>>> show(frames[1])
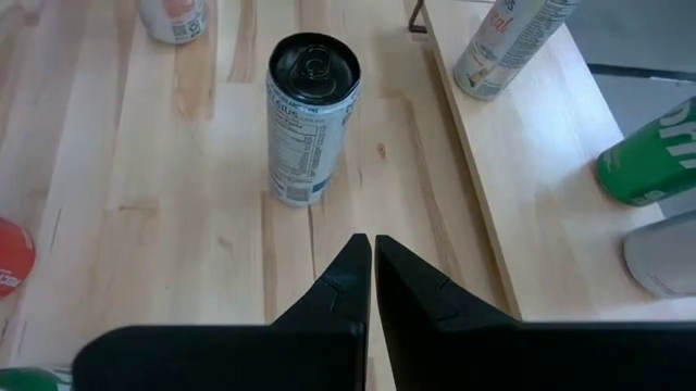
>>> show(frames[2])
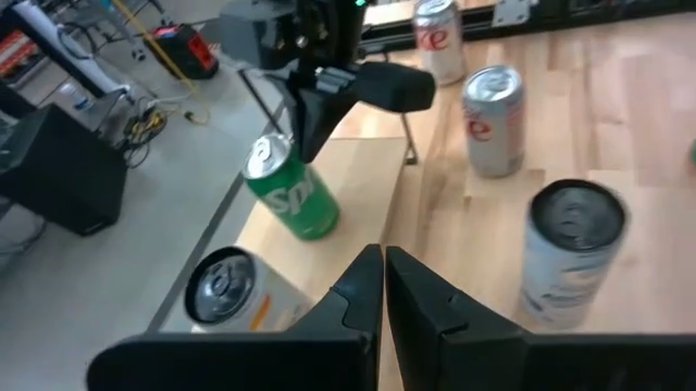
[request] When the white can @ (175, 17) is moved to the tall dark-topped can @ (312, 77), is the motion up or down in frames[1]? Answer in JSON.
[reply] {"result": "down"}
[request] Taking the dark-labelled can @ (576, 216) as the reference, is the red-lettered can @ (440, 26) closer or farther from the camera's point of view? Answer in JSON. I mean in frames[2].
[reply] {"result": "farther"}
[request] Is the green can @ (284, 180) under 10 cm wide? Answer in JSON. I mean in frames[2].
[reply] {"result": true}
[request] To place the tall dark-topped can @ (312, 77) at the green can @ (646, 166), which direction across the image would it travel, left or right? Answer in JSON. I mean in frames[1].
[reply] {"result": "right"}
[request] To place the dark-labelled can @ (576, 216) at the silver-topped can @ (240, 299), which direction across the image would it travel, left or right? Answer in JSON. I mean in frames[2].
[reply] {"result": "left"}
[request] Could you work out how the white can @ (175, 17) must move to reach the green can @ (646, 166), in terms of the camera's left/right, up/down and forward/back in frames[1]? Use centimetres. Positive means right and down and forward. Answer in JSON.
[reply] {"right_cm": 43.5, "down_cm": 15.4, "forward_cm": -4.8}
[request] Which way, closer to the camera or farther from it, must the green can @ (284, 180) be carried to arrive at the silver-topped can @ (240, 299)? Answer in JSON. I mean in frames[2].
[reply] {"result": "closer"}
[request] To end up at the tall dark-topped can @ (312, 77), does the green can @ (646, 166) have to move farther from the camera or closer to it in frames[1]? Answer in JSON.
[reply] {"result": "closer"}
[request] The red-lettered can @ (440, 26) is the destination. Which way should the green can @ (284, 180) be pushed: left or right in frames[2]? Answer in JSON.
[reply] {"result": "right"}
